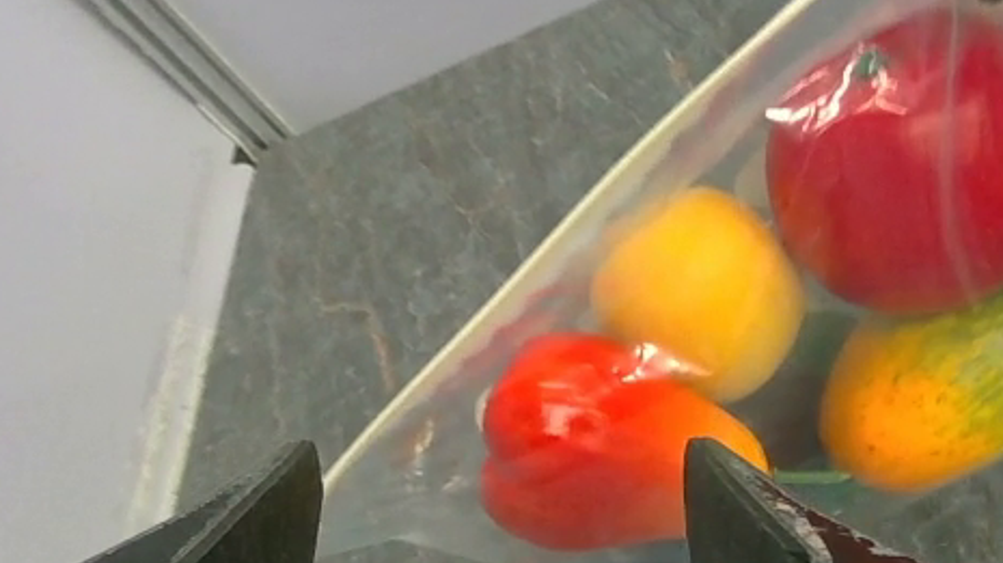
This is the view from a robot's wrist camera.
If the image were rotated 180 degrees in its own plane, which side of the yellow fruit at <697, 283> would the red fruit at <926, 154> be on, left or right? Answer in JSON. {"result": "left"}
If the photo were rotated 90 degrees clockwise, would the yellow fruit at <697, 283> appear above or below the red fruit at <926, 154>? Answer in JSON. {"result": "above"}
If y coordinates were measured upward from the bottom edge of the photo, which of the red fruit at <926, 154> or the yellow fruit at <697, 283> would have the smaller y? Answer in JSON. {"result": "the yellow fruit"}
